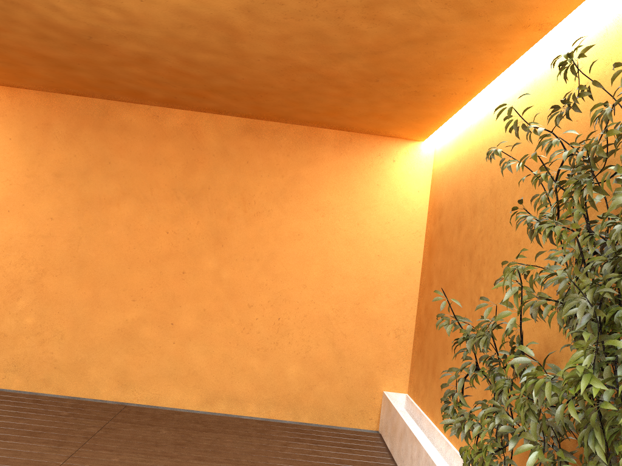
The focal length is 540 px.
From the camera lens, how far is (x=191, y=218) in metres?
5.47

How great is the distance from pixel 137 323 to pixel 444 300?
119 inches

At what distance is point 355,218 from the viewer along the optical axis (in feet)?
18.2

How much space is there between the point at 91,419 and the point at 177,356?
0.99 metres

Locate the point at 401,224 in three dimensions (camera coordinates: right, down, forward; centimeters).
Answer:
(93, -8, 556)

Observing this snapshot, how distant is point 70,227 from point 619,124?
491cm

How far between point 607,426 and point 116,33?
361 centimetres

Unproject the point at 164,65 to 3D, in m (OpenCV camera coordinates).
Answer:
(-1.15, -1.32, 4.22)

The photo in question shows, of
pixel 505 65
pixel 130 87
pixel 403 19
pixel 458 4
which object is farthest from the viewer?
pixel 130 87

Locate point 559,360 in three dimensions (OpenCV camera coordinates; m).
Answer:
(1.21, 0.62, 2.63)

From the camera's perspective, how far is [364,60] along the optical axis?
362 cm

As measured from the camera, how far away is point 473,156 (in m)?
4.32

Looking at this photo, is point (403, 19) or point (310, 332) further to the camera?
point (310, 332)

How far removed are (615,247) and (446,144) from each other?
3.52 m

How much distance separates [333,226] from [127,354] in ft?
8.01

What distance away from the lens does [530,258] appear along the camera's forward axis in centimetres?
307

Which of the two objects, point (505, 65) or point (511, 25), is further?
point (505, 65)

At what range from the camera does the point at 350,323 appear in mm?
5486

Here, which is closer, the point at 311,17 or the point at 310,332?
the point at 311,17

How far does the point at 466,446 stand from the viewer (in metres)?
2.49

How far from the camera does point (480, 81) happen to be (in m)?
3.75

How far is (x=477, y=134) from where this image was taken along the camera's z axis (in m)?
4.29

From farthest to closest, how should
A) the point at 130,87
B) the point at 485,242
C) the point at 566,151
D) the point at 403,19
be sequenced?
the point at 130,87 > the point at 485,242 > the point at 403,19 > the point at 566,151
